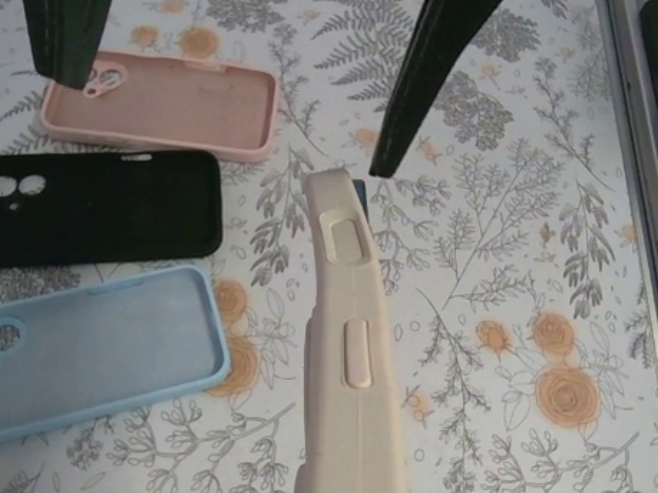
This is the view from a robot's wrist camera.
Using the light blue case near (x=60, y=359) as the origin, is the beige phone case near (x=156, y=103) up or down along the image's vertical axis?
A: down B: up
B
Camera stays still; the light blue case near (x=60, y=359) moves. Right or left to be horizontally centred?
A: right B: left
A
